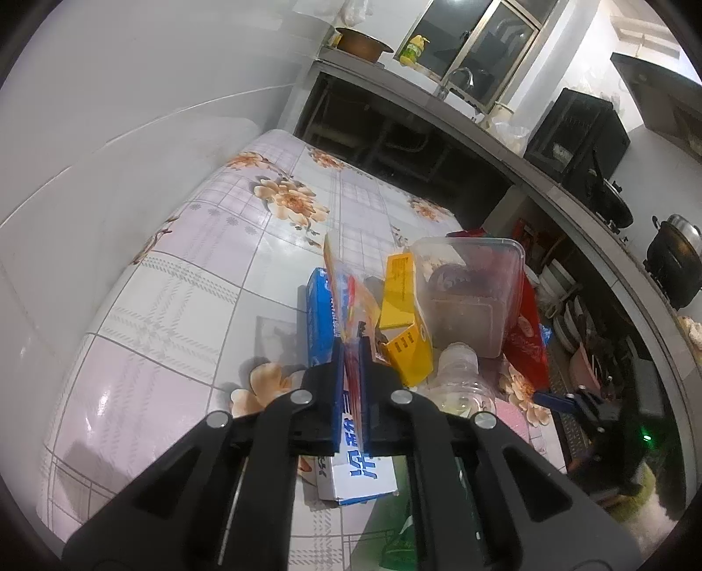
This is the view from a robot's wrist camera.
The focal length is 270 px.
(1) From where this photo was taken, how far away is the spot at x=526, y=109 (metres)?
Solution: It's 1.184 m away.
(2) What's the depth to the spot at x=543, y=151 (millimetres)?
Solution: I'd say 1104 mm.
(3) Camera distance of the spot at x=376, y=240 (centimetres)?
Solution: The depth is 41.8 cm.
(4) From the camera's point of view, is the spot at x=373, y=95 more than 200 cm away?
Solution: No
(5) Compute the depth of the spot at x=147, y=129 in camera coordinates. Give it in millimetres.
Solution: The camera is 145 mm from the spot at x=147, y=129.
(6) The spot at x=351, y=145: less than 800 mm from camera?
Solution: No
